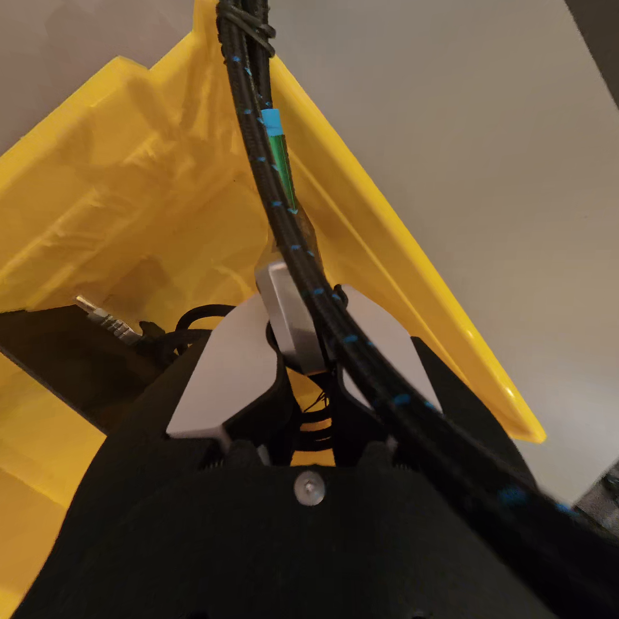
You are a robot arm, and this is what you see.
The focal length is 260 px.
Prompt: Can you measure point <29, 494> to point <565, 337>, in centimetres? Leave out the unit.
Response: 44.6

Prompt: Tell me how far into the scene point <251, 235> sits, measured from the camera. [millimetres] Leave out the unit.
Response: 180

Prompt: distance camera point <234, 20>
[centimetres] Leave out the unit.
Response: 7.4

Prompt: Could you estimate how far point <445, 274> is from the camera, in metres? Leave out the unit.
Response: 0.211

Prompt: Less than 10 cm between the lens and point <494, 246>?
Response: no

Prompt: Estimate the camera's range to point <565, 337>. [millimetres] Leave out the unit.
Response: 237

